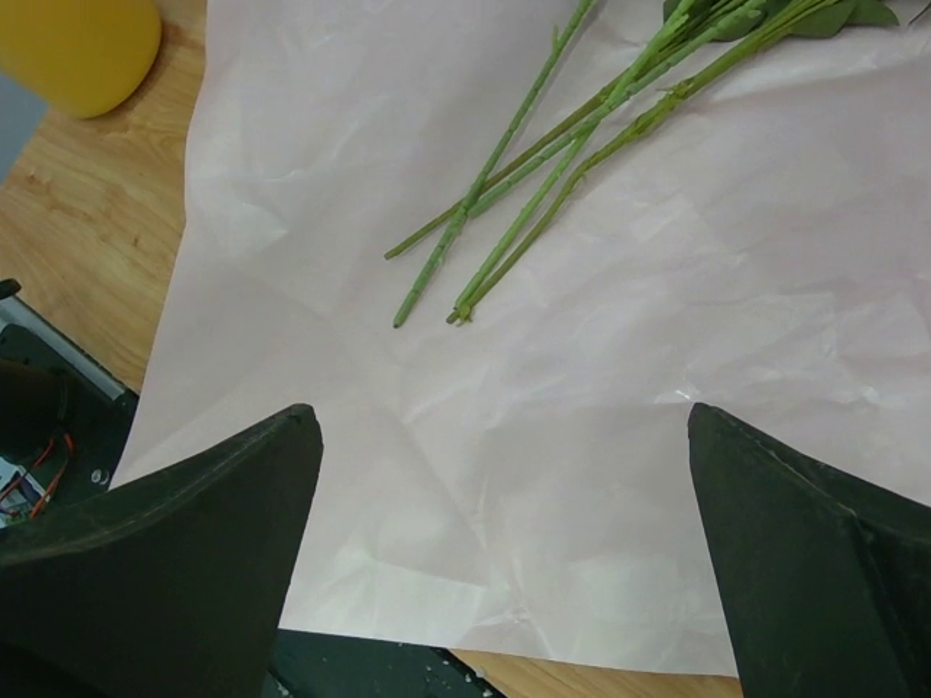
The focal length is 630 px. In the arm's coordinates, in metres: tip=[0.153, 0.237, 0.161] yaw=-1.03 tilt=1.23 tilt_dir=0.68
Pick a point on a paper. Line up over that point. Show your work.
Paper: at (834, 268)
Spot straight below the gripper: (617, 484)
Offset right in the image ≈ 0.101 m
Offset up in the image ≈ 0.089 m
Image right, in the arm's axes = (cos(yaw), sin(yaw)) = (cos(-1.03), sin(-1.03)) = (0.515, -0.857)
Image up, in the arm's axes = (-sin(yaw), cos(yaw)) = (0.857, 0.515)
Move = offset right * image right + offset up * image up = 0.101 * (0.515, -0.857) + 0.089 * (0.857, 0.515) = (0.128, -0.041) m
Target = tip + move = (0.153, 0.237) + (0.128, -0.041) = (0.281, 0.196) m
Length of the move = sqrt(0.128^2 + (-0.041)^2) = 0.134 m
Lined up to begin with (within 0.02 m)? 0.134 >= 0.02, so no
